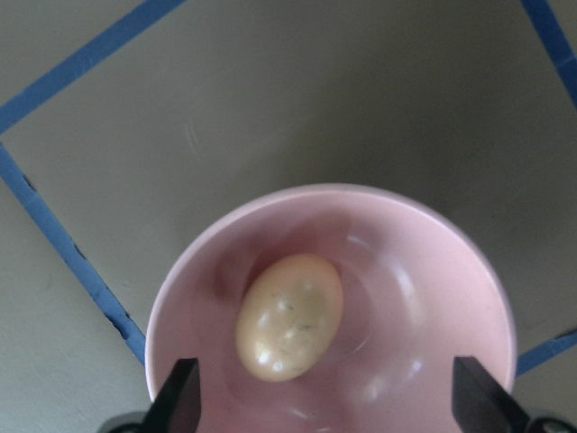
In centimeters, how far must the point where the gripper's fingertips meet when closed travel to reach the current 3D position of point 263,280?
4.4

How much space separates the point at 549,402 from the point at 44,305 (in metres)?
0.262

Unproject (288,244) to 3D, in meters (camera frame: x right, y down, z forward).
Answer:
(-0.002, 0.013, 0.186)

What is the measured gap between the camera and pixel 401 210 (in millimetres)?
153

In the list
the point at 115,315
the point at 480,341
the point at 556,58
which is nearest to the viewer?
the point at 480,341

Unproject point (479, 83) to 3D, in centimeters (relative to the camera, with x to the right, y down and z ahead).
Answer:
(8.4, -5.9, 18.7)

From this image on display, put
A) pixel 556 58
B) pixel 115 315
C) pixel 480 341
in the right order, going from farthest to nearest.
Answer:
pixel 115 315, pixel 556 58, pixel 480 341

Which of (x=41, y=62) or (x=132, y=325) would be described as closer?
(x=41, y=62)

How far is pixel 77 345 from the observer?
0.211 metres

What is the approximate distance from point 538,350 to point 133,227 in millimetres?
210

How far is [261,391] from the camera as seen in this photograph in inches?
7.75

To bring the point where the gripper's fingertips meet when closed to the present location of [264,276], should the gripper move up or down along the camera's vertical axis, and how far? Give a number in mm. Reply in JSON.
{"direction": "up", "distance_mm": 32}

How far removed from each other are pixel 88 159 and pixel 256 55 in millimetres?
91

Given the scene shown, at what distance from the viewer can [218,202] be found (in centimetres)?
19.7

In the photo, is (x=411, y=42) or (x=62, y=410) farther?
(x=62, y=410)

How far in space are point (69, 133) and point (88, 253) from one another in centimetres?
5.8

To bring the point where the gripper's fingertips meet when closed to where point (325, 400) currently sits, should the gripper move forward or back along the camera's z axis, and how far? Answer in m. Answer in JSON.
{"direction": "forward", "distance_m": 0.039}

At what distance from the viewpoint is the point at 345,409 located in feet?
0.644

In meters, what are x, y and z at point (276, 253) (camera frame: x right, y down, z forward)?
(-0.007, 0.017, 0.188)

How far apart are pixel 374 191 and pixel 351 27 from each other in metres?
0.085

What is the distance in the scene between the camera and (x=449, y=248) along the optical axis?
159mm

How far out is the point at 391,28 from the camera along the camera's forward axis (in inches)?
7.20

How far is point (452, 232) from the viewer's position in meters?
0.149

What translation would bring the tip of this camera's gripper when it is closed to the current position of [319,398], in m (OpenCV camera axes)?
(0.001, 0.029, 0.040)

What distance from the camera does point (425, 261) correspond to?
0.572 feet

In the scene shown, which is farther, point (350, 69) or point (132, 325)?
point (132, 325)

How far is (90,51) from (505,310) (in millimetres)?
202
